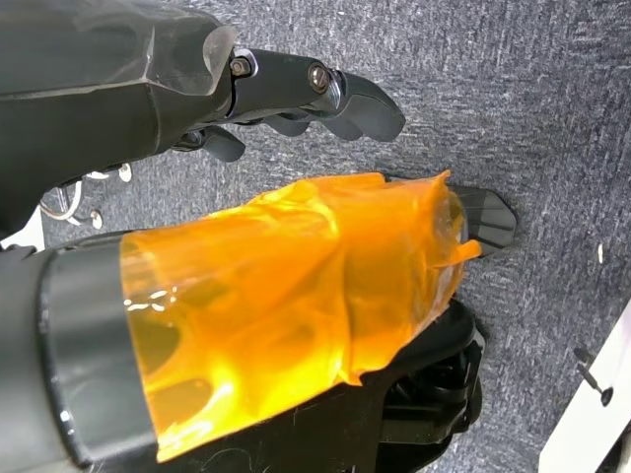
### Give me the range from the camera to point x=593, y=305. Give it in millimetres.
Roughly 568 mm.

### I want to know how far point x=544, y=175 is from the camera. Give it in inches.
Roughly 21.9 in.

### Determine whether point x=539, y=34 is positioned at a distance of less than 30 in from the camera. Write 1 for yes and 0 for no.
1

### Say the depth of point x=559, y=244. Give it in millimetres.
Roughly 567 mm.

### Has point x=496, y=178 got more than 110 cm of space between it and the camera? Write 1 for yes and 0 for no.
0

